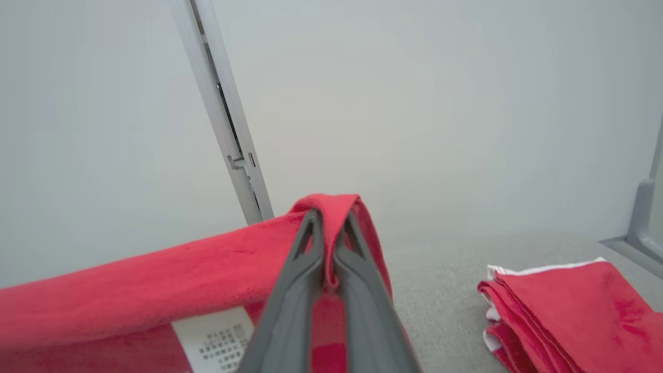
### Estimate how far the spot at pixel [631, 16] lies from the spot at pixel [145, 223] in the physical scene.
121.4 centimetres

### Checking: how far is the spot at pixel [540, 274] from the spot at pixel [447, 139]?
42.7 centimetres

### Estimate depth: the spot at pixel [145, 223].
72.8 centimetres

